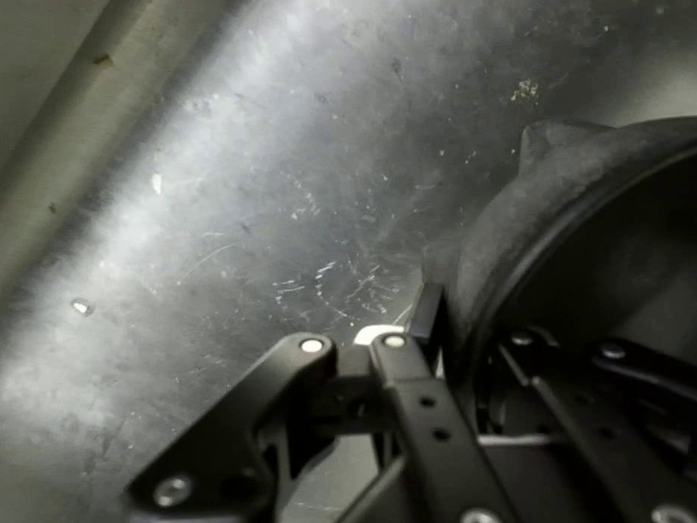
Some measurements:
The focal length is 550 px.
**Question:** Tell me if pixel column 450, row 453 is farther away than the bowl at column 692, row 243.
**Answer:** No

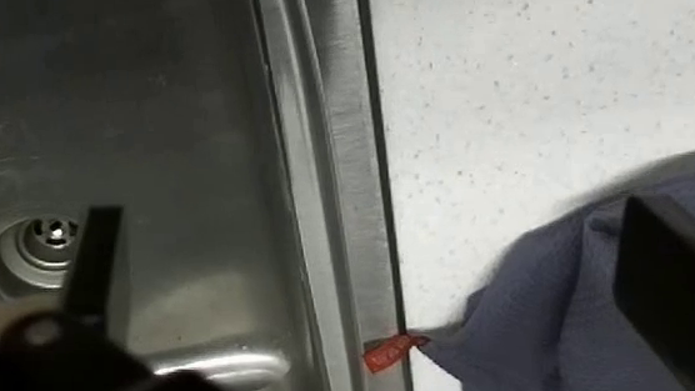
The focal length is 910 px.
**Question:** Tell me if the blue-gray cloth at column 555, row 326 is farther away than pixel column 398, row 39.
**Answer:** Yes

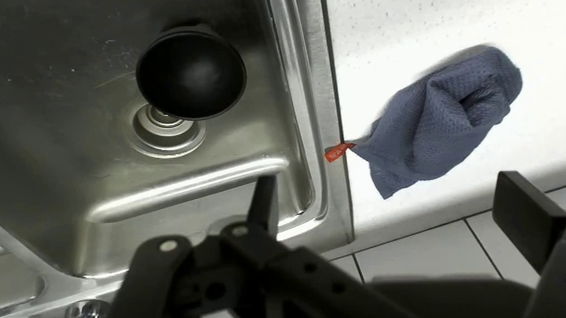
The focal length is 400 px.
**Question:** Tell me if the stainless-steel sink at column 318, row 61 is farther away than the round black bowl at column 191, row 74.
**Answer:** No

